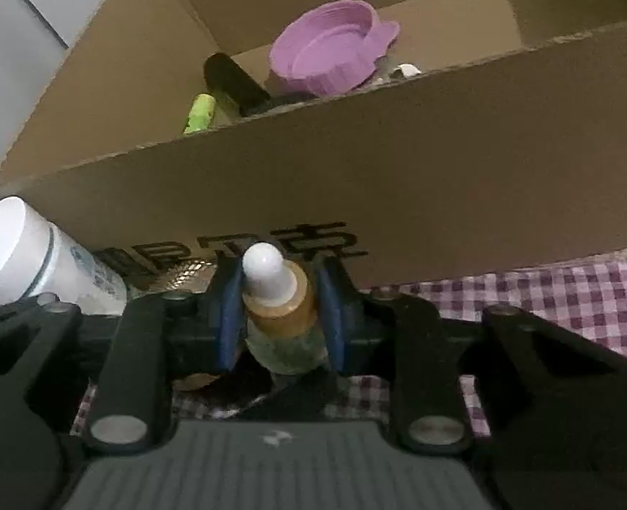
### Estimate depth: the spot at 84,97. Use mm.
The depth is 297mm.

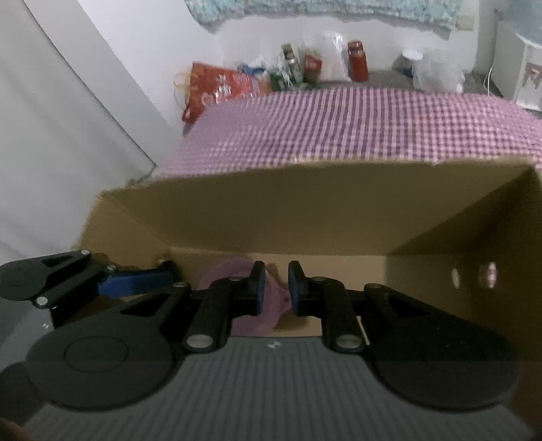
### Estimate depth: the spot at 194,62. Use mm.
The depth is 951mm.

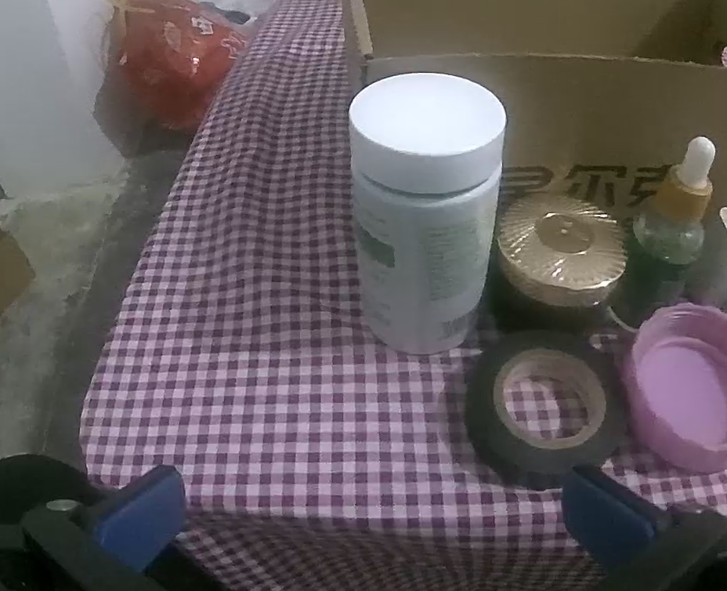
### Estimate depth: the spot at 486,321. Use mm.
The depth is 306mm.

